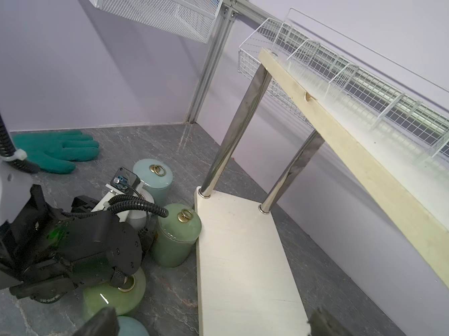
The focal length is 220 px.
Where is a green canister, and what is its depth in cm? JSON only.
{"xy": [179, 228], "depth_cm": 37.6}
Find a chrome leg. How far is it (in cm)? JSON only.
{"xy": [261, 79], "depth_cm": 36.0}
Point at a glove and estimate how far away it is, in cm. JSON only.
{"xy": [51, 149], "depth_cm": 47.7}
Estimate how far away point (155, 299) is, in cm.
37.6
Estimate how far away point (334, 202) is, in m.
0.618
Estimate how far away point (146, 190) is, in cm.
42.0
